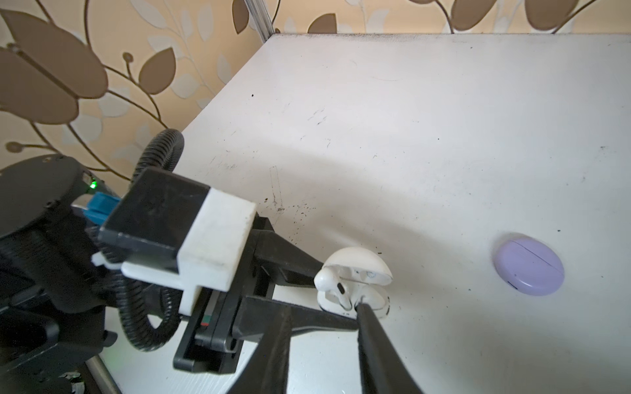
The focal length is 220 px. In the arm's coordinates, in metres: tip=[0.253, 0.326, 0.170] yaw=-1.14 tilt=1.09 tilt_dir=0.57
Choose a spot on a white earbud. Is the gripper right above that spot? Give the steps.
White earbud: at (333, 284)
Where the gripper would land: (345, 331)
Gap right in the image ≈ -0.004 m
Gap up in the image ≈ 0.023 m
Image right, in the arm's axes = (cos(yaw), sin(yaw)) = (cos(-1.14), sin(-1.14)) = (0.418, -0.909)
Image up, in the arm's axes = (-sin(yaw), cos(yaw)) = (0.909, 0.418)
Move = gap right × image right + gap up × image up = -0.004 × (0.418, -0.909) + 0.023 × (0.909, 0.418) = (0.019, 0.013) m
New position = tip + move = (0.253, 0.326) + (0.019, 0.013) = (0.272, 0.339) m
Distance to move = √(0.019² + 0.013²) = 0.023 m
Lined up (within 0.02 m)? 0.023 ≥ 0.02, so no
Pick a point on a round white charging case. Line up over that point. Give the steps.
Round white charging case: at (372, 264)
Where the gripper would land: (345, 331)
Gap right in the image ≈ 0.022 m
Gap up in the image ≈ 0.034 m
Image right, in the arm's axes = (cos(yaw), sin(yaw)) = (cos(-1.14), sin(-1.14)) = (0.418, -0.909)
Image up, in the arm's axes = (-sin(yaw), cos(yaw)) = (0.909, 0.418)
Move = gap right × image right + gap up × image up = 0.022 × (0.418, -0.909) + 0.034 × (0.909, 0.418) = (0.040, -0.006) m
New position = tip + move = (0.253, 0.326) + (0.040, -0.006) = (0.293, 0.320) m
Distance to move = √(0.040² + (-0.006)²) = 0.040 m
Lined up before moving (within 0.02 m)? 0.040 ≥ 0.02, so no
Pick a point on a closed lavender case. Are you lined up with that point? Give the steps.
Closed lavender case: at (527, 269)
Where the gripper would land: (345, 331)
Gap right in the image ≈ 0.156 m
Gap up in the image ≈ 0.050 m
Image right, in the arm's axes = (cos(yaw), sin(yaw)) = (cos(-1.14), sin(-1.14)) = (0.418, -0.909)
Image up, in the arm's axes = (-sin(yaw), cos(yaw)) = (0.909, 0.418)
Move = gap right × image right + gap up × image up = 0.156 × (0.418, -0.909) + 0.050 × (0.909, 0.418) = (0.111, -0.121) m
New position = tip + move = (0.253, 0.326) + (0.111, -0.121) = (0.364, 0.205) m
Distance to move = √(0.111² + (-0.121)²) = 0.164 m
Lined up (within 0.02 m)? 0.164 ≥ 0.02, so no
